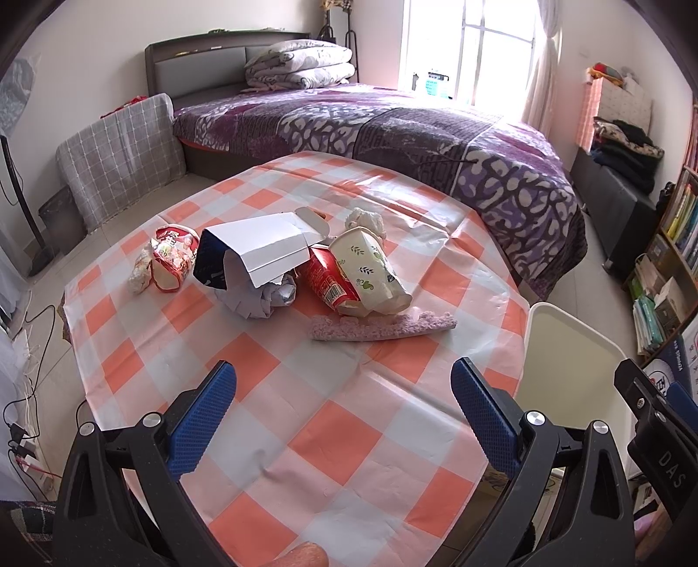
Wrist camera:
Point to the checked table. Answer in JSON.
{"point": [340, 436]}
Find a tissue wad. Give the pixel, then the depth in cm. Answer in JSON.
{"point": [364, 220], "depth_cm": 34.6}
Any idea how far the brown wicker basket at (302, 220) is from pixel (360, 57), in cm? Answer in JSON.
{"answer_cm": null}
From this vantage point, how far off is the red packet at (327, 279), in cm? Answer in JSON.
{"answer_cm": 26.4}
